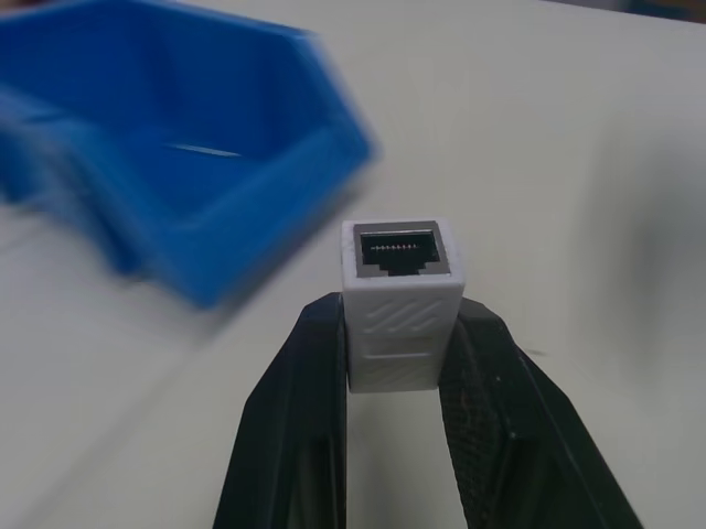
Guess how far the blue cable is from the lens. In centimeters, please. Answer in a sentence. I can't find the blue cable in this picture.
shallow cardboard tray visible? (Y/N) N.
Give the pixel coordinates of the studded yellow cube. I can't see the studded yellow cube here.
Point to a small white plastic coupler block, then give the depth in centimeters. (399, 309), 7.8 centimetres
